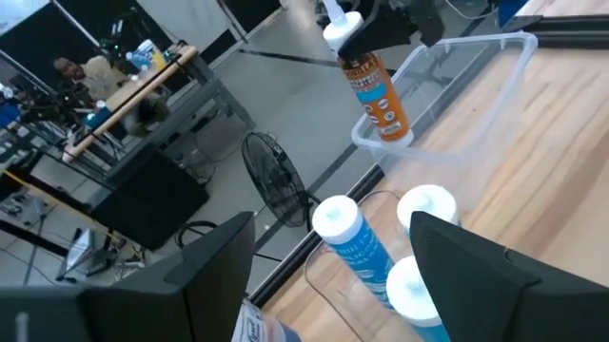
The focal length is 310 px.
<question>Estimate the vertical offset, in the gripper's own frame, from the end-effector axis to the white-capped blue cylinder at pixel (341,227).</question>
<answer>3.6 in down</answer>
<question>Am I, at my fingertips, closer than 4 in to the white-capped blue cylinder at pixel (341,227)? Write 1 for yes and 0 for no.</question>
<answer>0</answer>
